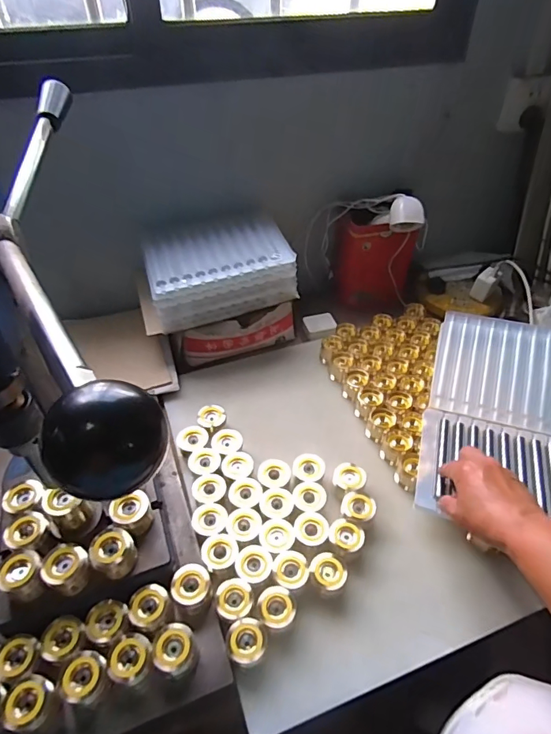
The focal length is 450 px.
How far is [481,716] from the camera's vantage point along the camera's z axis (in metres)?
0.408

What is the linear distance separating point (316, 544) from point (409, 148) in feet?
2.198

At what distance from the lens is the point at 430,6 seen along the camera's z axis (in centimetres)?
66.9

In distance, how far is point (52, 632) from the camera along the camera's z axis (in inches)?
17.46

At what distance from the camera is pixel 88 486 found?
0.448ft

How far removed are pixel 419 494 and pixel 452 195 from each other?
0.599 meters

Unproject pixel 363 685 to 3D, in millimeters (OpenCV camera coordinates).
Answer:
(90, 325, 464)

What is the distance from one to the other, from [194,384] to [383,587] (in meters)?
0.415

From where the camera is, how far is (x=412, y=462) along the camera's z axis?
610 mm

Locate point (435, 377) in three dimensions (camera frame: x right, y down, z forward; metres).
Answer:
(0.240, 0.016, 0.681)

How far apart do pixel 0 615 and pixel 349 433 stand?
1.546ft

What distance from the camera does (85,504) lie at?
1.541 feet

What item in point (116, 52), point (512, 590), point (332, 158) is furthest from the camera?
point (332, 158)

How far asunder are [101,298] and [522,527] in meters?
0.659

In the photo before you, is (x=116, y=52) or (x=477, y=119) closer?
(x=116, y=52)

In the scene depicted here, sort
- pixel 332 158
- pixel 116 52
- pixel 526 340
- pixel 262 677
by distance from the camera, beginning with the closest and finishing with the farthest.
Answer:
pixel 262 677
pixel 116 52
pixel 526 340
pixel 332 158

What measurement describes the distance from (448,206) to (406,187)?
0.366 ft

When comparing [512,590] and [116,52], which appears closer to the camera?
[512,590]

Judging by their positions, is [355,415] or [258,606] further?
[355,415]

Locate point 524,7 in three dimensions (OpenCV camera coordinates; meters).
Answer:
(0.381, -0.550, 0.694)

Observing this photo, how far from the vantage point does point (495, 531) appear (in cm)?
42.8

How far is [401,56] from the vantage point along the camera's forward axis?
2.325ft

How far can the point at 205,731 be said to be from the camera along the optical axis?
75.4 cm
